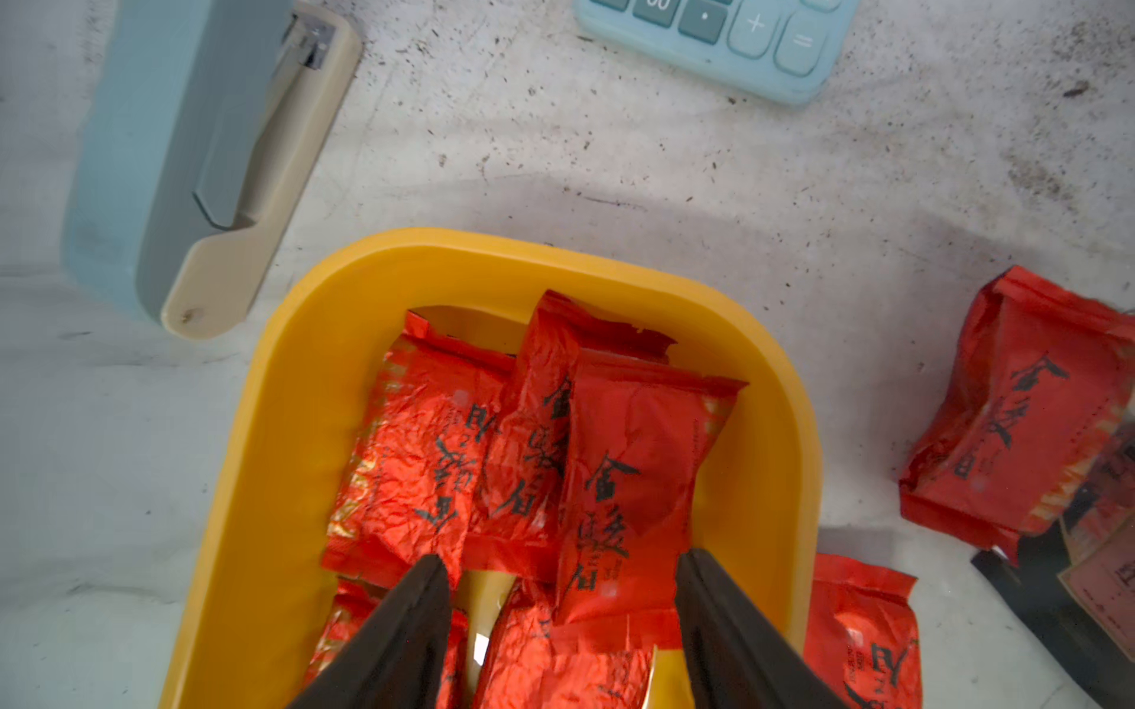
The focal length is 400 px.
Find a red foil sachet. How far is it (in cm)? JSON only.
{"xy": [648, 412], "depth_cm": 12.4}
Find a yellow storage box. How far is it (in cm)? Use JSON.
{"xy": [474, 282], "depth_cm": 14.2}
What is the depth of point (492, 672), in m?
0.147
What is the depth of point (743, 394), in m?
0.127
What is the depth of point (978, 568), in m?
0.163
